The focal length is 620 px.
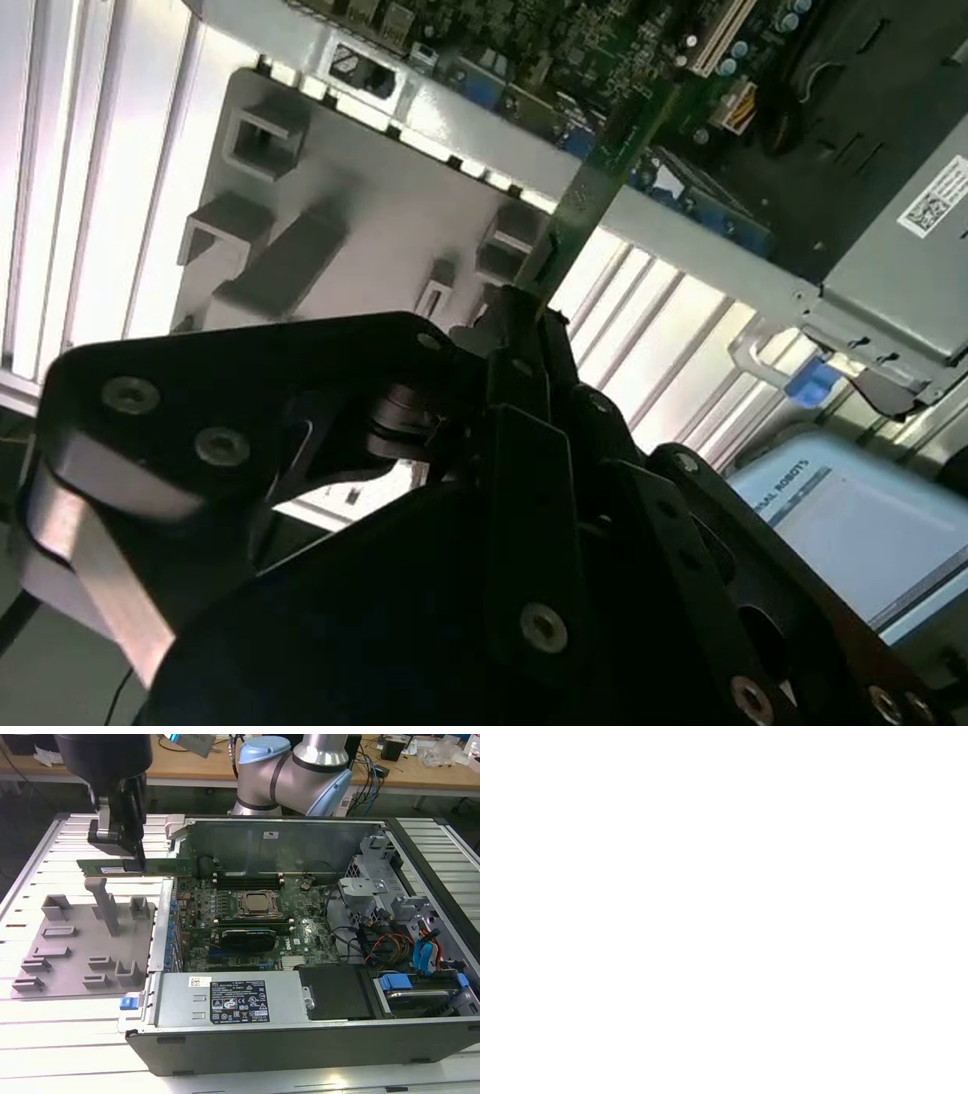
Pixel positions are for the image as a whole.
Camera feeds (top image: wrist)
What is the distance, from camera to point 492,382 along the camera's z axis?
0.379 ft

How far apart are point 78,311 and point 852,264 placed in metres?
0.471

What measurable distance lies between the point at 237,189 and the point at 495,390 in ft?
1.056

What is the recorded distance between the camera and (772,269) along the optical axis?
214 millimetres

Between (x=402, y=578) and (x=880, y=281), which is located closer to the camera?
(x=402, y=578)

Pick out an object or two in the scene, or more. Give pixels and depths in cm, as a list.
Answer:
- green strip (603,179): 15.9 cm

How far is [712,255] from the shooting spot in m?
0.212

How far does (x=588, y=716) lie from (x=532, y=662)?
0.010 m

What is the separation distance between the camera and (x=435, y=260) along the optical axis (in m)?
0.390

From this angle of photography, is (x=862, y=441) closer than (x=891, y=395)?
No

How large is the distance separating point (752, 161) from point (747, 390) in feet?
0.616

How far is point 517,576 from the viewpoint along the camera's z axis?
71 millimetres

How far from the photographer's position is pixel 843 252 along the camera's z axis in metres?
0.216

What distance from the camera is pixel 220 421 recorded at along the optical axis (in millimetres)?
78

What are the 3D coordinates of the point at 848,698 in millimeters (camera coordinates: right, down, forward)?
(50, 46, 84)

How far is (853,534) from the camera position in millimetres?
467

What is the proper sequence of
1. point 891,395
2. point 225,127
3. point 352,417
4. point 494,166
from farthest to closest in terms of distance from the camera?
point 225,127 > point 891,395 > point 494,166 > point 352,417

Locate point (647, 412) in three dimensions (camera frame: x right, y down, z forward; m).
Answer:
(0.120, 0.036, 0.452)
